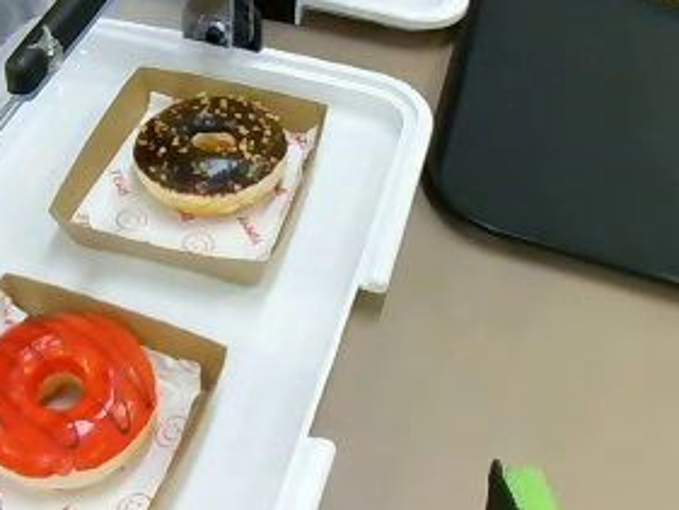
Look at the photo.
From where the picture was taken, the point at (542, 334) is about 50.2 centimetres away.
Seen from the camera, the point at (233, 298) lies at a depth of 48.7 centimetres.
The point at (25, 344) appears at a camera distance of 40.6 centimetres.
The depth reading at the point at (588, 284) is 53.0 centimetres.
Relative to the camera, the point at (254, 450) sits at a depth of 42.8 centimetres.
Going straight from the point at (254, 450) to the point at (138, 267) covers 13.5 centimetres.
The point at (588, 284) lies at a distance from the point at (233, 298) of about 21.8 centimetres.
